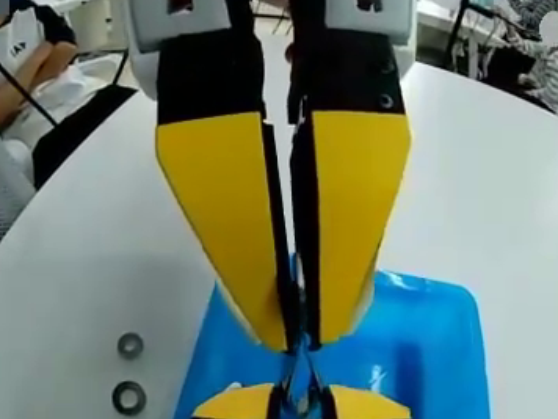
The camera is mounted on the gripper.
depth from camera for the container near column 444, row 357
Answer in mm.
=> ~140mm
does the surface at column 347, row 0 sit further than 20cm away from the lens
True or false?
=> false
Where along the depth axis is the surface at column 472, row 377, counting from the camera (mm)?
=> ~112mm
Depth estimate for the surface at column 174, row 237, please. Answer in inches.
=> ~8.7in
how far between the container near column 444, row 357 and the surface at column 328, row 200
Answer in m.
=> ~0.131m
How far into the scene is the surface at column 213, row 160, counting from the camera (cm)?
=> ~6.0cm
